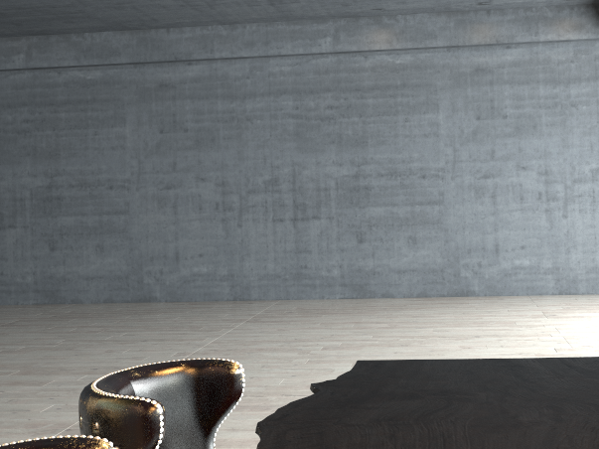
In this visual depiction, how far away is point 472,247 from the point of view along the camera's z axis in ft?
43.8

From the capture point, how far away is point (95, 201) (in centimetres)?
1432

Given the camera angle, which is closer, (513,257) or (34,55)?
(513,257)

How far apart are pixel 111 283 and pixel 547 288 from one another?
6.82 metres

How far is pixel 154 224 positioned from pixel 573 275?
258 inches

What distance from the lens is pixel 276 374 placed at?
780cm

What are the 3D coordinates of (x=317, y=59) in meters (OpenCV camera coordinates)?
(0.28, -2.59, 13.66)

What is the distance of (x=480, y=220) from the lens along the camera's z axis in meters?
13.3

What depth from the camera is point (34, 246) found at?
1452 centimetres

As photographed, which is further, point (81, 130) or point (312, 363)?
point (81, 130)

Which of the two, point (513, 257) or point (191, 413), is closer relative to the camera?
point (191, 413)

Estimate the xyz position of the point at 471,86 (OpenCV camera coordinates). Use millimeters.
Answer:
(2627, -2102, 13275)

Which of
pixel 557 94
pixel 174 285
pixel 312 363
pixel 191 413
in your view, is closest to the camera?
pixel 191 413

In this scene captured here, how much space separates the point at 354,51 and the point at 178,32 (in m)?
2.81

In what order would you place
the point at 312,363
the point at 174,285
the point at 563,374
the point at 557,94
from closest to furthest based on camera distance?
the point at 563,374, the point at 312,363, the point at 557,94, the point at 174,285

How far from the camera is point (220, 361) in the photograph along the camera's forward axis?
2262 millimetres

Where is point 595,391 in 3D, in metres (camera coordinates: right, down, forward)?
(0.84, 0.48, 2.51)

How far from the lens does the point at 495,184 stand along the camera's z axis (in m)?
13.3

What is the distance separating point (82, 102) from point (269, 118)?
309cm

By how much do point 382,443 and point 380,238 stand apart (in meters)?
11.6

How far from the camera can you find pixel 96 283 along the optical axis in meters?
14.4

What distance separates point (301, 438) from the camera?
2.14 meters

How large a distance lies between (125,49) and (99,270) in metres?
3.56
